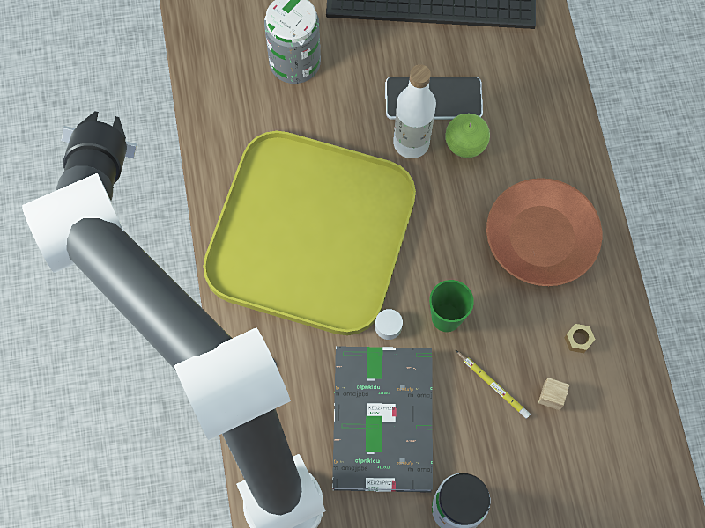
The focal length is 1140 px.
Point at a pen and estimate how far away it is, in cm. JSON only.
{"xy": [494, 385], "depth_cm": 173.8}
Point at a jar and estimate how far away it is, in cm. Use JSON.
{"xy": [293, 40], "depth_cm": 178.3}
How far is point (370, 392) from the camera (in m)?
1.716
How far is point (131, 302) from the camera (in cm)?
126.5
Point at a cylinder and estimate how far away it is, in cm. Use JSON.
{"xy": [389, 324], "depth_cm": 175.2}
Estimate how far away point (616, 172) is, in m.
2.856
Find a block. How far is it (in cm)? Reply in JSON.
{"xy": [553, 393], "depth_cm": 170.8}
